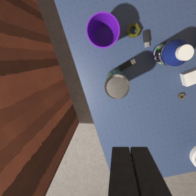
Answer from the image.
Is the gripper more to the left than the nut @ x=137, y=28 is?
yes

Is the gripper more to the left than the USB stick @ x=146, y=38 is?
yes

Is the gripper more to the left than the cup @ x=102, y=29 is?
no

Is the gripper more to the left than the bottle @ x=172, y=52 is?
yes

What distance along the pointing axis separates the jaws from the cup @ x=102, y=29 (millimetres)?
It's 365 mm.

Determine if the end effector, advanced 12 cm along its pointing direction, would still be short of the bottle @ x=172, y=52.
yes

